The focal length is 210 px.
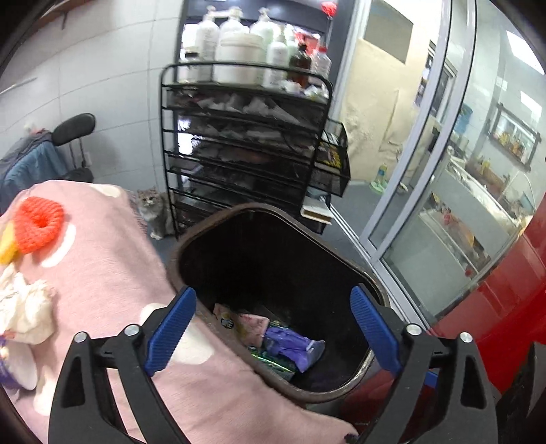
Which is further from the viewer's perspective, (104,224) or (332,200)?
(332,200)

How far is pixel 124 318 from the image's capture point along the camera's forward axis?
0.130 metres

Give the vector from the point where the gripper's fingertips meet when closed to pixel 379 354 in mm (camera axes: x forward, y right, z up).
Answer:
(-61, 45, -18)

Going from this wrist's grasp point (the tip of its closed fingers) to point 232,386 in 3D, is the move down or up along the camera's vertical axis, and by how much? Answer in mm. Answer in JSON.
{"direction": "down", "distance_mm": 89}

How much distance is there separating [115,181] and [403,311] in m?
1.881

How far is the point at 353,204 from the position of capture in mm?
1617

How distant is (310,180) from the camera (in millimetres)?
554

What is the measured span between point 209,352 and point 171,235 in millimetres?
1077

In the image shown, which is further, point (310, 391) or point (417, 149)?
point (417, 149)

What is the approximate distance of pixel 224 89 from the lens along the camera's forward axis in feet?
1.427

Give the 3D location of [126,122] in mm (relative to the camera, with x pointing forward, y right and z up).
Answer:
(835, -817, 589)

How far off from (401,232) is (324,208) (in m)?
0.624

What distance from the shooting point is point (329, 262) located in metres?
0.324

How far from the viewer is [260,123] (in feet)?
1.566

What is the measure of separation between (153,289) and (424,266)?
45.81 inches

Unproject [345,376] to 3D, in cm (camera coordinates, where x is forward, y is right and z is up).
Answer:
(20.8, 9.2, -18.8)

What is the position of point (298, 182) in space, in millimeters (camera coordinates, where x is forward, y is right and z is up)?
(559, 65, 127)

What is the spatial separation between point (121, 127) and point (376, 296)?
1.329m

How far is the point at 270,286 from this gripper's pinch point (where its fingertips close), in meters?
0.356

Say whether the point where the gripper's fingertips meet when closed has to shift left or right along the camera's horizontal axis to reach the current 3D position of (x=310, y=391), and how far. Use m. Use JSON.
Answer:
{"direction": "right", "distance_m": 0.037}

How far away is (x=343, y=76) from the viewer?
1.064 meters

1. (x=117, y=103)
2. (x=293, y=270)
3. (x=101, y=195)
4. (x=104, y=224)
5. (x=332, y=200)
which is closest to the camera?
(x=104, y=224)

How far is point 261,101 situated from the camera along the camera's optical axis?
0.441 metres

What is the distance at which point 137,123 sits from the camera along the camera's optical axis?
2.849ft

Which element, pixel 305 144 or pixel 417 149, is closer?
pixel 305 144

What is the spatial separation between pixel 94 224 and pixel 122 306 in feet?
0.423

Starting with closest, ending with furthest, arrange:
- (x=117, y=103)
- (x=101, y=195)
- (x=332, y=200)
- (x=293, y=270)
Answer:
(x=101, y=195) < (x=293, y=270) < (x=117, y=103) < (x=332, y=200)
